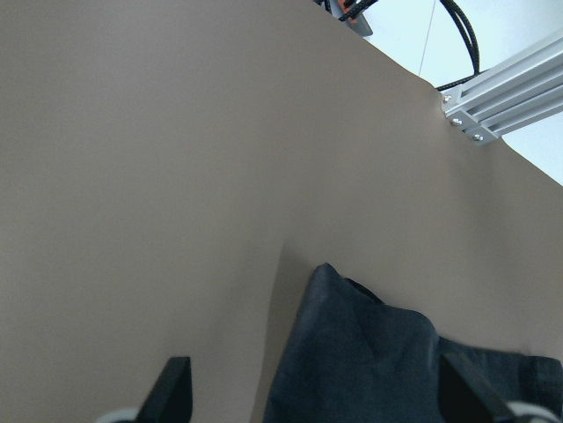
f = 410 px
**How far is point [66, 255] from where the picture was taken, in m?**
I'd say 0.228 meters.

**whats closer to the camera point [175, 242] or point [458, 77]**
Point [175, 242] is closer.

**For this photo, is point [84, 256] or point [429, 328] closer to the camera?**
Point [84, 256] is nearer the lens.

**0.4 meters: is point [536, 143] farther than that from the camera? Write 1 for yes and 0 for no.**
1

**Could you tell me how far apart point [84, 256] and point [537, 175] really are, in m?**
Somewhere around 0.456 meters.

